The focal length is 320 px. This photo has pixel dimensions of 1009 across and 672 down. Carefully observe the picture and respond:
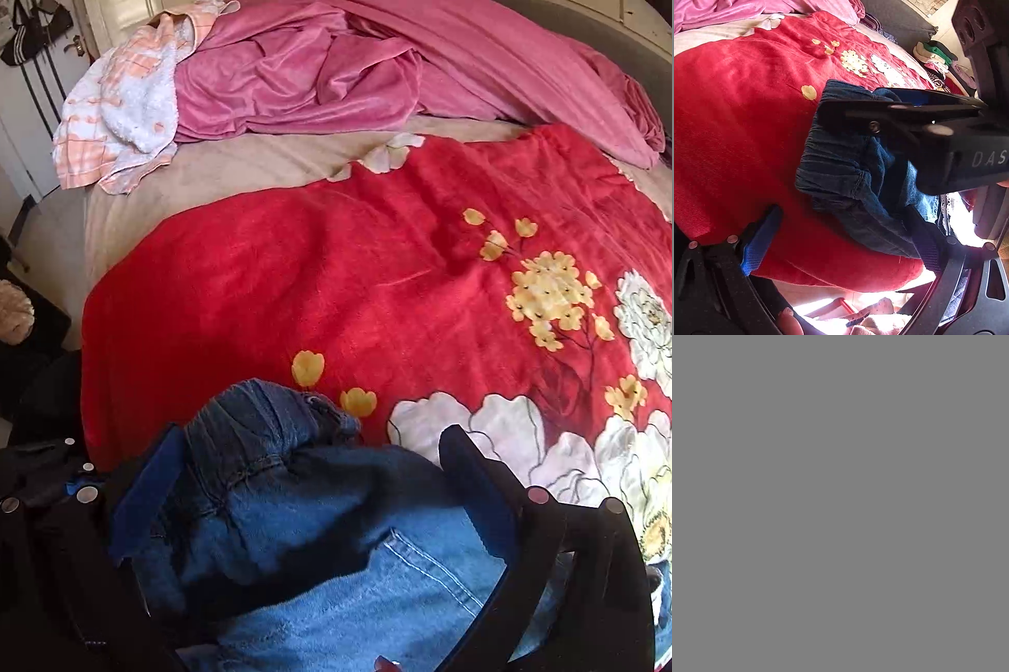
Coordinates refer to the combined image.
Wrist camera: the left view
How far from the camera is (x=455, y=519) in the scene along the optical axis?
3.43 inches

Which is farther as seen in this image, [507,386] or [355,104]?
[355,104]

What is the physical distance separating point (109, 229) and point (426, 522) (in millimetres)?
371

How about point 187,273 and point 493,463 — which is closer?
point 493,463

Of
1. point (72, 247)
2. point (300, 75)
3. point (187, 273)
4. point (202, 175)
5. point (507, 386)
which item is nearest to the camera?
point (507, 386)

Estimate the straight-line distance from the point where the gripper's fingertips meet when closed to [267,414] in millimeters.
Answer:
34

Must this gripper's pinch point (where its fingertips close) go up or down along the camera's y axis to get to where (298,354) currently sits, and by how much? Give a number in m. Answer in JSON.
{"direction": "up", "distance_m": 0.029}

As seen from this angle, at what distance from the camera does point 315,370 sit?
0.157 m

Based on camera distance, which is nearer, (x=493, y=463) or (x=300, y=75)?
(x=493, y=463)

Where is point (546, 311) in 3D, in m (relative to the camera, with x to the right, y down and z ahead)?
(0.141, -0.016, 0.179)

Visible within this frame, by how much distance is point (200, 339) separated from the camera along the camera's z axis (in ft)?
0.567

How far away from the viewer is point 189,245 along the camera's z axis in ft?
0.652

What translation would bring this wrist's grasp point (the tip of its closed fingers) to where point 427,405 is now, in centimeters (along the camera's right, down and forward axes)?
(5.3, -0.4, 2.0)

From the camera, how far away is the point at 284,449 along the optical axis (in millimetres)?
92

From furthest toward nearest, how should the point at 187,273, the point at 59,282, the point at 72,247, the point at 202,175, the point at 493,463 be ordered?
the point at 72,247
the point at 59,282
the point at 202,175
the point at 187,273
the point at 493,463

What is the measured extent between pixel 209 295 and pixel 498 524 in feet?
0.620

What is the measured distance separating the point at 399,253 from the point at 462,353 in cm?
7.9

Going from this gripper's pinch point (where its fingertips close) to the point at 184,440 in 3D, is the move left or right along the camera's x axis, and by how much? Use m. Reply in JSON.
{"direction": "left", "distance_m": 0.045}

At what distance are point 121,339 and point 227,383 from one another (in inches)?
3.31

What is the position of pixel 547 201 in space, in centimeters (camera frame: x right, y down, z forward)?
(20.4, -12.6, 23.2)

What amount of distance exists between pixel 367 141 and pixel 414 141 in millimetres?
88

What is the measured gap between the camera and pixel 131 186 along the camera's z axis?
0.973 ft

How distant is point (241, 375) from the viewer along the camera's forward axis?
16.1cm

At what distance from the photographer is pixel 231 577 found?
0.266 ft

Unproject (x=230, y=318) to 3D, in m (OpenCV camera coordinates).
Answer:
(-0.062, -0.010, 0.179)

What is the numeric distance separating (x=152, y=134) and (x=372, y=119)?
30.1 cm

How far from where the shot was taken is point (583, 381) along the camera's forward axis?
0.150 m
